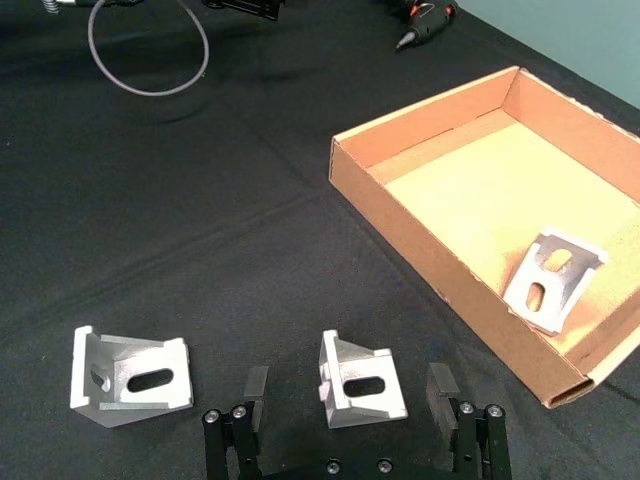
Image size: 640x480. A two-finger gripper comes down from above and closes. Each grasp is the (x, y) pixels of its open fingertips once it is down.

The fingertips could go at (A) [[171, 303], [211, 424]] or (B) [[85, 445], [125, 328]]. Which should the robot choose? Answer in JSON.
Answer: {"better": "B", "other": "slips"}

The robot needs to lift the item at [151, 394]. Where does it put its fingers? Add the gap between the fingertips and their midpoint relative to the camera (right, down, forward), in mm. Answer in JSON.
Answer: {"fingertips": [[118, 447], [128, 327]], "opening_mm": 57, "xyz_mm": [-93, 67, 186]}

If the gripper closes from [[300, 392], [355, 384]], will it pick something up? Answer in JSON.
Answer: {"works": true}

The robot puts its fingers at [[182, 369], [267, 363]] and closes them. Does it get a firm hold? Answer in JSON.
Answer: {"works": false, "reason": "misses"}

